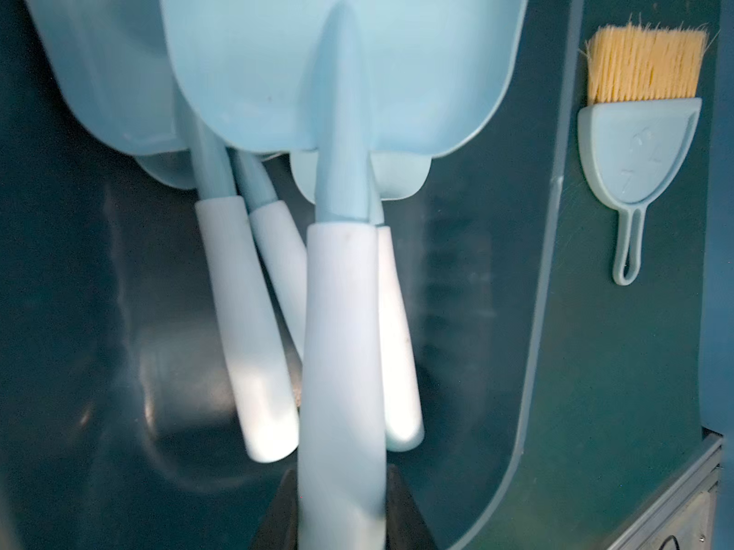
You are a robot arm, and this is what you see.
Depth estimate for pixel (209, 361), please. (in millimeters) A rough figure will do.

about 129 millimetres

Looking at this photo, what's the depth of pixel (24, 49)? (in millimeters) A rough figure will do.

about 83 millimetres

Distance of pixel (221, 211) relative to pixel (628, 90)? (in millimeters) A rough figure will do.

about 262 millimetres

